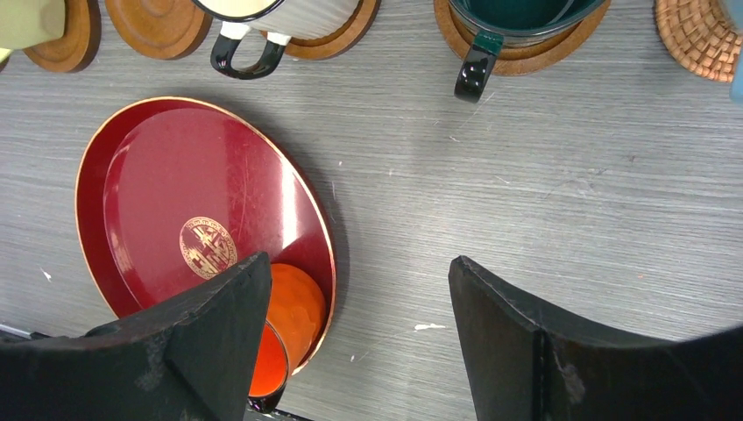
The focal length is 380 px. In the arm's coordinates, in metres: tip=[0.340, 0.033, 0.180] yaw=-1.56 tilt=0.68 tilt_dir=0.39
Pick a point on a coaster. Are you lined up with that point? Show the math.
Coaster: at (522, 60)
Spot straight below the gripper: (423, 188)
Error right in the picture ≈ 0.065 m
Error up in the picture ≈ 0.091 m
Picture right, in the arm's axes = (cos(yaw), sin(yaw)) = (cos(-1.56), sin(-1.56)) = (0.011, -1.000)
Picture up, in the arm's axes = (-sin(yaw), cos(yaw)) = (1.000, 0.011)
Move = error right × picture right + error up × picture up = 0.065 × (0.011, -1.000) + 0.091 × (1.000, 0.011) = (0.092, -0.064) m
New position = tip + move = (0.340, 0.033) + (0.092, -0.064) = (0.432, -0.031) m
Length of the move = √(0.092² + (-0.064)²) = 0.112 m
Lined up (within 0.02 m)? 0.112 ≥ 0.02, so no
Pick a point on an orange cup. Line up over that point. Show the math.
Orange cup: at (295, 319)
Spot straight below the gripper: (423, 188)
Error right in the picture ≈ -0.092 m
Error up in the picture ≈ -0.103 m
Picture right, in the arm's axes = (cos(yaw), sin(yaw)) = (cos(-1.56), sin(-1.56)) = (0.011, -1.000)
Picture up, in the arm's axes = (-sin(yaw), cos(yaw)) = (1.000, 0.011)
Move = error right × picture right + error up × picture up = -0.092 × (0.011, -1.000) + (-0.103) × (1.000, 0.011) = (-0.104, 0.091) m
New position = tip + move = (0.340, 0.033) + (-0.104, 0.091) = (0.236, 0.124) m
Length of the move = √((-0.104)² + 0.091²) = 0.138 m
Lined up already (within 0.02 m)? 0.138 ≥ 0.02, so no
